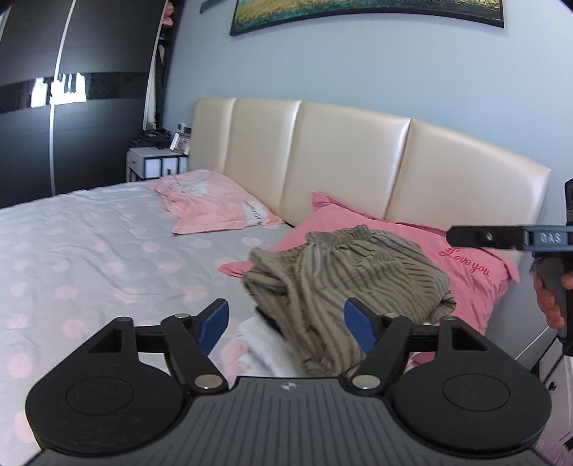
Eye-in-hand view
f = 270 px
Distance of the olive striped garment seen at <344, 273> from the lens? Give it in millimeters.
Approximately 342 mm
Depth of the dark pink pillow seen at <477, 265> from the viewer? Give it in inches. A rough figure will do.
Approximately 20 in
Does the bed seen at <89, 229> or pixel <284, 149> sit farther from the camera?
Pixel <284, 149>
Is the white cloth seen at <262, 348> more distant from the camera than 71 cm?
No
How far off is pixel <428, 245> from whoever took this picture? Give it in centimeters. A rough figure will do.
Approximately 63 cm
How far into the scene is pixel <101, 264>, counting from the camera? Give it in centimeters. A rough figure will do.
Approximately 64 cm
